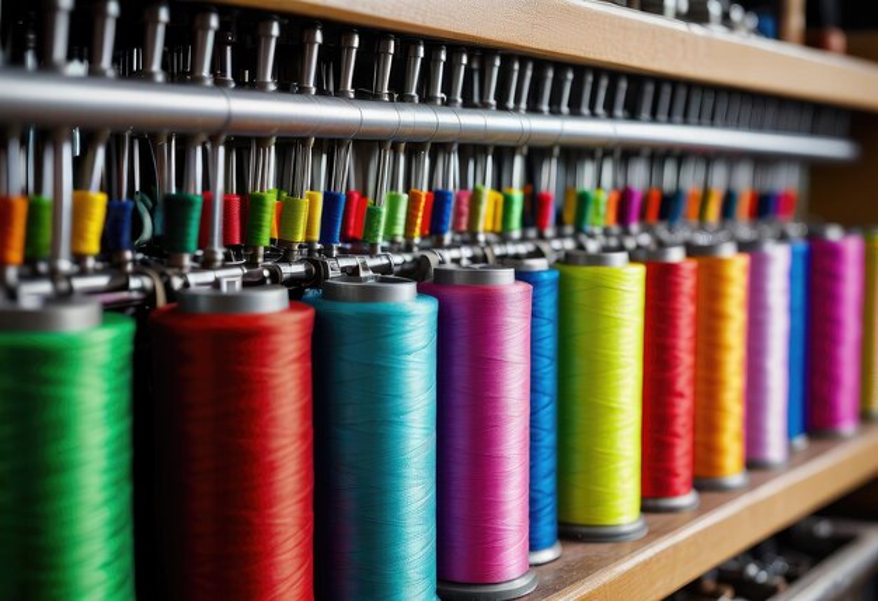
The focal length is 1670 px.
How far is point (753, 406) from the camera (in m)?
1.163
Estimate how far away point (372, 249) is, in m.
0.922
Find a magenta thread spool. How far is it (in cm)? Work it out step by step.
Pixel: (767, 353)
Edge pixels: (767, 240), (767, 468)
Apparent size = 468 - 240 = 228 px
Actual size ≈ 15.8 cm
Depth = focal length × actual size / apparent size = 1670 × 15.8 / 228 = 115.7 cm
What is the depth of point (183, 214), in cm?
81.1
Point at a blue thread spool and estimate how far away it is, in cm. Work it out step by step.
Pixel: (542, 407)
Edge pixels: (539, 259), (544, 562)
Apparent size = √((544 - 539)² + (562 - 259)²) = 303 px
Actual size ≈ 17.2 cm
Depth = focal length × actual size / apparent size = 1670 × 17.2 / 303 = 94.8 cm
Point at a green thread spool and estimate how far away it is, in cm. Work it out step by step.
Pixel: (599, 395)
Edge pixels: (599, 254), (599, 538)
Apparent size = 538 - 254 = 284 px
Actual size ≈ 16.7 cm
Depth = focal length × actual size / apparent size = 1670 × 16.7 / 284 = 98.2 cm
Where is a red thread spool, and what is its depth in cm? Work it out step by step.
Pixel: (669, 382)
Edge pixels: (666, 509), (672, 247)
Apparent size = √((672 - 666)² + (509 - 247)²) = 262 px
Actual size ≈ 16.3 cm
Depth = focal length × actual size / apparent size = 1670 × 16.3 / 262 = 103.9 cm
